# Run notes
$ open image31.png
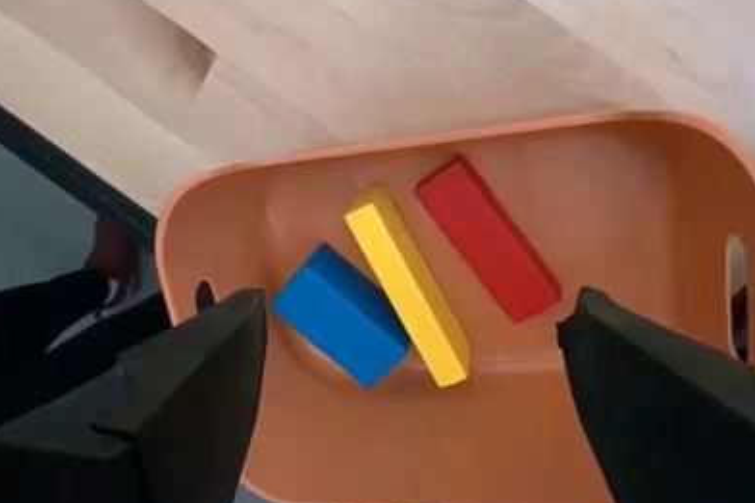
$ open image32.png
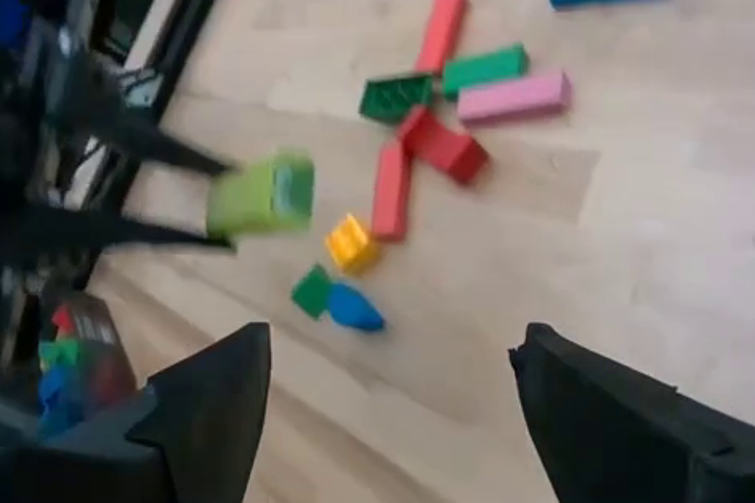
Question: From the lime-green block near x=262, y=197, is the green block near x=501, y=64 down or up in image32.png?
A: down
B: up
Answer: B

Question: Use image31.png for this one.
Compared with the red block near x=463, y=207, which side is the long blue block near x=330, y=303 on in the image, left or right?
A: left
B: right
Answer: A

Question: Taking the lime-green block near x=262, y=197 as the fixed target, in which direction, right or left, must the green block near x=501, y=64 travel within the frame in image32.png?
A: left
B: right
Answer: A

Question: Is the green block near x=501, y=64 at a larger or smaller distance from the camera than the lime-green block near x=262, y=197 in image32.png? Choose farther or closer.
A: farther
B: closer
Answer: A

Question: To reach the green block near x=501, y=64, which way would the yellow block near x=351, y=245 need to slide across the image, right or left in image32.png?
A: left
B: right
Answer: B

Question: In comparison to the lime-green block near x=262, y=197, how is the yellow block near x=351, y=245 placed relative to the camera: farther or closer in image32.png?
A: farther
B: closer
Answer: A

